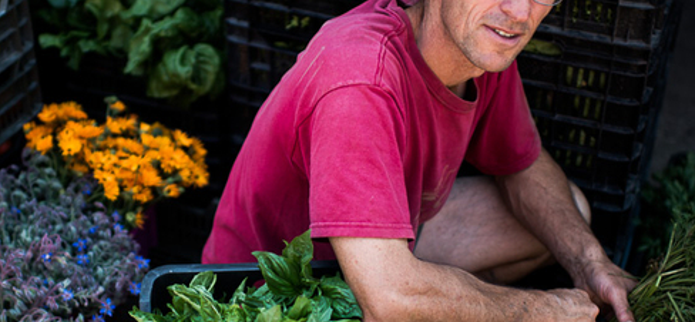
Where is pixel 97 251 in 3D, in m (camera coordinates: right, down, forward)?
(-0.74, 0.27, 2.72)

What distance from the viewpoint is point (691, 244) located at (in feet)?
7.74

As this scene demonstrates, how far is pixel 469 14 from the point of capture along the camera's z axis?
2.16 meters

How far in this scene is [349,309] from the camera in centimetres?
198

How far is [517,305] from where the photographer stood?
2.15 meters

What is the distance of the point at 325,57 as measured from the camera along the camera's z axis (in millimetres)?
2096

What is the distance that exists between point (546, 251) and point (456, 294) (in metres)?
0.87

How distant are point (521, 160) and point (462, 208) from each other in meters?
0.28

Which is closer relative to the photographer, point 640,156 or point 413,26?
point 413,26

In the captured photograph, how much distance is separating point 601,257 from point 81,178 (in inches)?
63.1

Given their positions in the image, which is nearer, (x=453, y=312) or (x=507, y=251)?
(x=453, y=312)

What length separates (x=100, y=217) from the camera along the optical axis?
2796mm

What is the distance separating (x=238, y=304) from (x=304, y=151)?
42 cm

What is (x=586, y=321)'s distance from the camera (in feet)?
7.33

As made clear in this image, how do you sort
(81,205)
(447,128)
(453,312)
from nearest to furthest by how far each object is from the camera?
(453,312)
(447,128)
(81,205)

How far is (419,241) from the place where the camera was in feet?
9.43

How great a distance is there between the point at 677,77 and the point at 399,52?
3.01 metres

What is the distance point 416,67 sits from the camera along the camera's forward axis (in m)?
2.24

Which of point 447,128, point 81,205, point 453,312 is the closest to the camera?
point 453,312

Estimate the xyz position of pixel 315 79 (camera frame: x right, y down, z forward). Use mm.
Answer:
(-72, -183, 2078)

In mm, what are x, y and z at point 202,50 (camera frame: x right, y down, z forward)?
(-511, -391, 3266)

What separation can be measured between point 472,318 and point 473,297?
5cm
